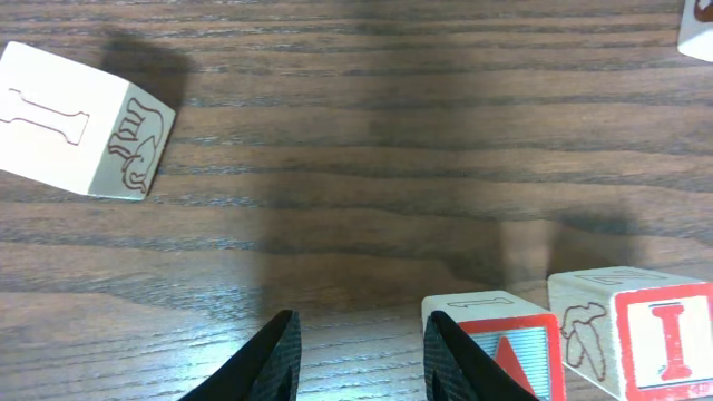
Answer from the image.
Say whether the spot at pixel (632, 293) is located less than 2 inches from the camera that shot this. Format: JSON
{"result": false}
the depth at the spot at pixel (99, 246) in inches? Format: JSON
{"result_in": 4.5}
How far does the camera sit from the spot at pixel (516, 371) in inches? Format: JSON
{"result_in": 3.5}
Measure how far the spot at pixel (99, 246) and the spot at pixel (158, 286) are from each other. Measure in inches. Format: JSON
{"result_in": 0.9}
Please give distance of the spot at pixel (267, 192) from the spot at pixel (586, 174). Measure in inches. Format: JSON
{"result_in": 4.4}
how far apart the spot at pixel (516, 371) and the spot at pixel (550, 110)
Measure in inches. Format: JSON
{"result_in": 3.5}
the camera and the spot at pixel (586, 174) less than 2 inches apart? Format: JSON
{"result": false}
